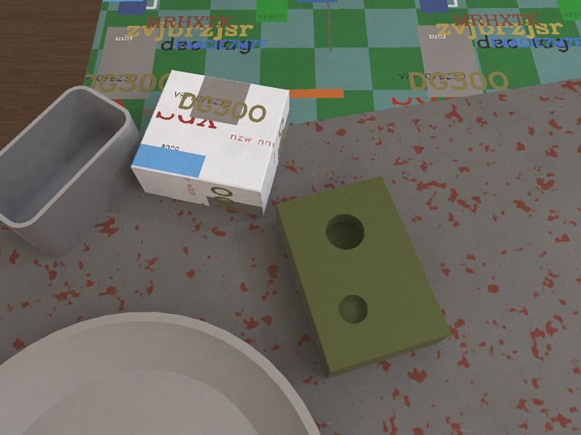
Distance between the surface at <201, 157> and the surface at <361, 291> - 11.1 cm
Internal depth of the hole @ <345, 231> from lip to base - 1.4 cm
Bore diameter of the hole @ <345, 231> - 2.0 cm
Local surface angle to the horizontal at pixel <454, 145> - 0 deg
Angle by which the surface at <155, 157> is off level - 0 deg
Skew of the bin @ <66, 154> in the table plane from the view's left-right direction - 57 deg
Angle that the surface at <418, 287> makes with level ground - 0 deg
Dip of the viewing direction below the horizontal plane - 65 deg
